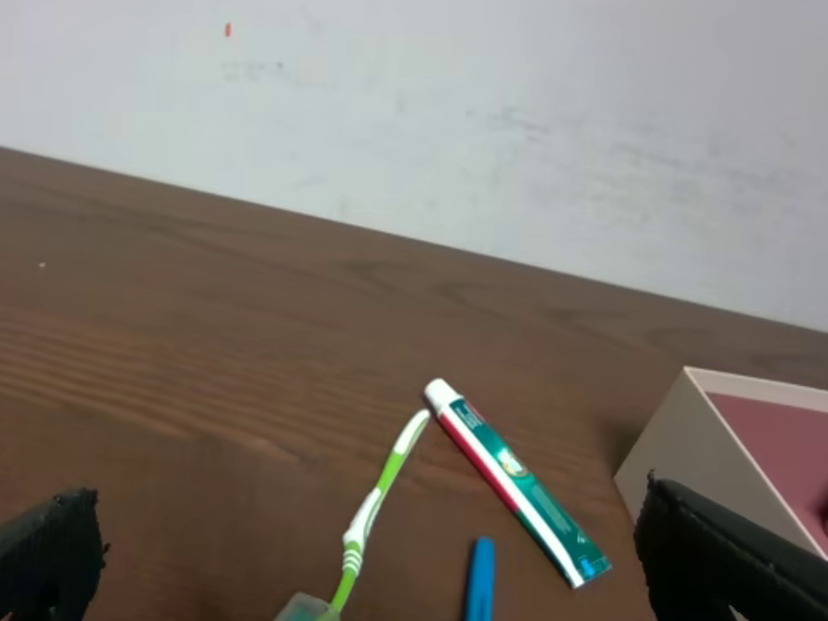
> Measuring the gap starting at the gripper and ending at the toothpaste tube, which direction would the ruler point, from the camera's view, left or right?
right
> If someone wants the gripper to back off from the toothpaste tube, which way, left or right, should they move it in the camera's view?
left
